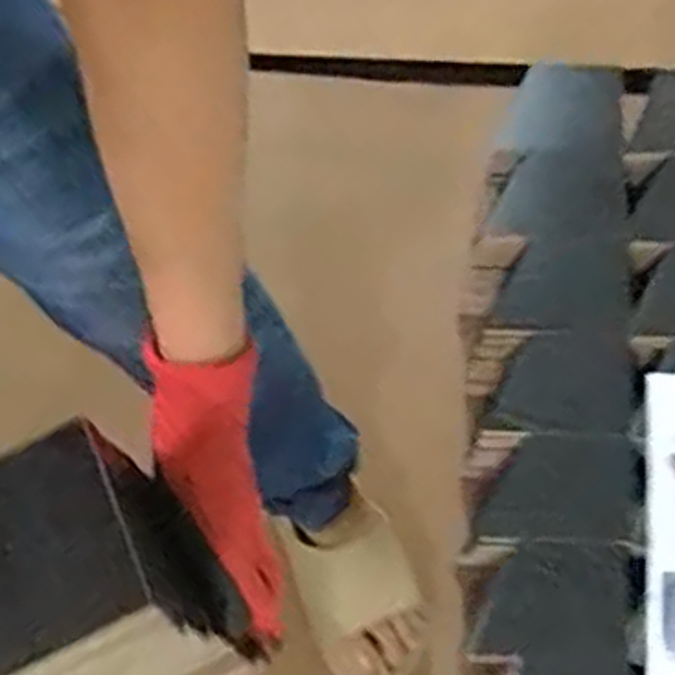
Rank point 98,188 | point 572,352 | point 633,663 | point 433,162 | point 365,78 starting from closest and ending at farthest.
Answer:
point 98,188 → point 633,663 → point 572,352 → point 433,162 → point 365,78

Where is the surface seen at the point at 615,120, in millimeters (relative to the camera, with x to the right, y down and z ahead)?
(286, -224, 1069)

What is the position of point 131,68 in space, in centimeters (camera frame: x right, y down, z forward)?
(-8.6, -11.3, 45.8)

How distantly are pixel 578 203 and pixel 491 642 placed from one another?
43.2 centimetres

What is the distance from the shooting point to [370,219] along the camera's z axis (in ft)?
3.86

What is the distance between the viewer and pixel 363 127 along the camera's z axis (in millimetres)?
1217

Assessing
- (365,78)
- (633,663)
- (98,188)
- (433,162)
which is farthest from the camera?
(365,78)

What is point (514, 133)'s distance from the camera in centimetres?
110.1

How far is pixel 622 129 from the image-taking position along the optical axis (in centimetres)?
104.1

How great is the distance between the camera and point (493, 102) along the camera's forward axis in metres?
1.15

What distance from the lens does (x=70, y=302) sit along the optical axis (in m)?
0.66

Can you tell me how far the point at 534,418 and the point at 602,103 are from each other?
36.9cm

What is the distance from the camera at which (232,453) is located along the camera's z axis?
54.7 centimetres

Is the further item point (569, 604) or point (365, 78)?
point (365, 78)

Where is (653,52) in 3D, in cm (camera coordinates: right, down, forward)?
(41.7, -37.7, 136.6)

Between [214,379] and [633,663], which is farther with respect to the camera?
[633,663]

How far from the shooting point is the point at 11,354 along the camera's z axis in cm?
128.0

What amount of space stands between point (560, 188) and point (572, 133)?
7.6cm

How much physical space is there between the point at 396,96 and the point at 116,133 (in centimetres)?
77.3

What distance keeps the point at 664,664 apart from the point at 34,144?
619 mm

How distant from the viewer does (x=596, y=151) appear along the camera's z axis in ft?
3.43

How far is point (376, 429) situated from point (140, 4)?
0.77 m

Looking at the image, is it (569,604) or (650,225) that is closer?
(569,604)
